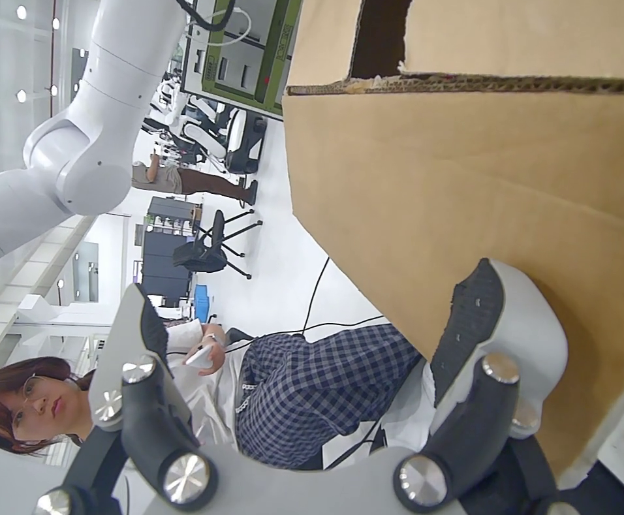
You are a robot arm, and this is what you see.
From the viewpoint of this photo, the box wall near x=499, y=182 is 3.6 inches away.
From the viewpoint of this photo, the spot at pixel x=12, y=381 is 29.0 inches away.
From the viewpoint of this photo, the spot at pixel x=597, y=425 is 3.2 inches away.
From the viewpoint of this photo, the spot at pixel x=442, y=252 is 5.0 inches away.
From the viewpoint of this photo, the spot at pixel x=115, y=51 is 13.9 inches away.
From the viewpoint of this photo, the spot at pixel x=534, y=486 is 2.5 inches away.
